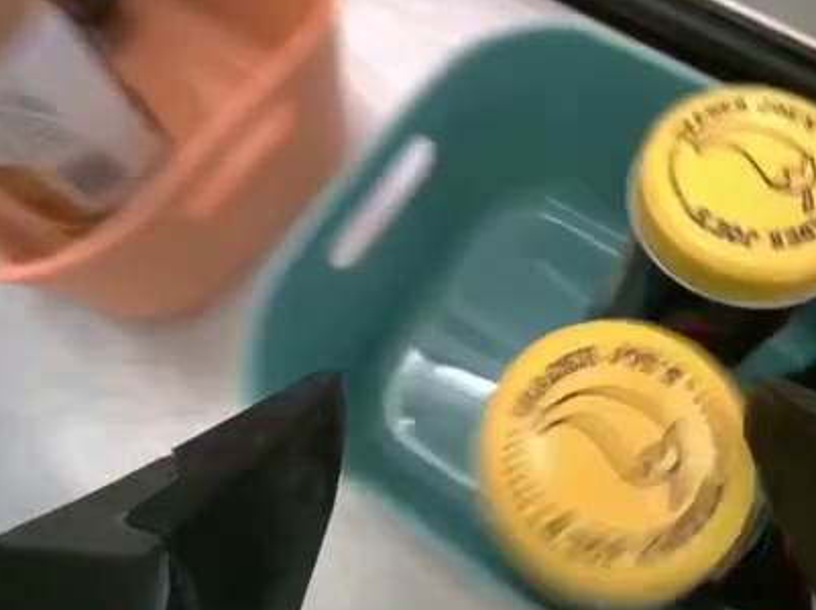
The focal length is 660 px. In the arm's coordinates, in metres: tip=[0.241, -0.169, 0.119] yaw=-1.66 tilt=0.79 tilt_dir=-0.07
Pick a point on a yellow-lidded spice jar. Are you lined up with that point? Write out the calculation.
Yellow-lidded spice jar: at (613, 456)
Where the gripper would land if lowered vertically: (544, 420)
Offset right in the image ≈ 0.012 m
Offset up in the image ≈ -0.007 m
Image right, in the arm's axes = (cos(yaw), sin(yaw)) = (cos(-1.66), sin(-1.66)) = (-0.089, -0.996)
Image up, in the arm's axes = (-sin(yaw), cos(yaw)) = (0.996, -0.089)
Move = offset right * image right + offset up * image up = 0.012 * (-0.089, -0.996) + (-0.007) * (0.996, -0.089) = (-0.008, -0.011) m
Target = tip + move = (0.241, -0.169) + (-0.008, -0.011) = (0.233, -0.180) m
Distance to move = sqrt((-0.008)^2 + (-0.011)^2) = 0.014 m
Lined up (within 0.02 m)? 0.014 < 0.02, so yes
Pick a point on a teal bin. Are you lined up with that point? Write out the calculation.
Teal bin: at (450, 255)
Where the gripper would land if lowered vertically: (544, 420)
Offset right in the image ≈ -0.026 m
Offset up in the image ≈ 0.083 m
Image right, in the arm's axes = (cos(yaw), sin(yaw)) = (cos(-1.66), sin(-1.66)) = (-0.089, -0.996)
Image up, in the arm's axes = (-sin(yaw), cos(yaw)) = (0.996, -0.089)
Move = offset right * image right + offset up * image up = -0.026 * (-0.089, -0.996) + 0.083 * (0.996, -0.089) = (0.085, 0.019) m
Target = tip + move = (0.241, -0.169) + (0.085, 0.019) = (0.326, -0.150) m
Distance to move = sqrt(0.085^2 + 0.019^2) = 0.087 m
Lined up (within 0.02 m)? 0.087 >= 0.02, so no
